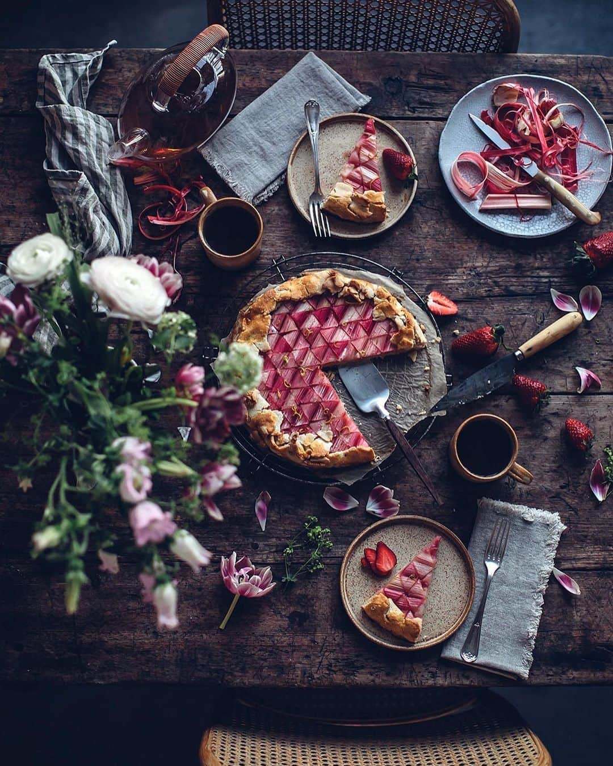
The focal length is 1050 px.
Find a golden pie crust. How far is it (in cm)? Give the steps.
Location: (259, 333)
Edge pixels: (282, 455), (343, 275)
Apparent size = sqrt((343 - 282)^2 + (455 - 275)^2) = 190 px
Physical size ≈ 26.4 cm
Distance = focal length * physical size / apparent size = 1050 * 26.4 / 190 = 145.9 cm
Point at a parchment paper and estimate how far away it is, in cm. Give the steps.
Location: (400, 382)
Edge pixels: (359, 480), (404, 292)
Apparent size = sqrt((404 - 359)^2 + (480 - 292)^2) = 193 px
Physical size ≈ 27.3 cm
Distance = focal length * physical size / apparent size = 1050 * 27.3 / 193 = 148.5 cm
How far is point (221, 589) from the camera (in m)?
1.436
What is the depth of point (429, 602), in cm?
144.2
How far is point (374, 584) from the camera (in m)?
1.443
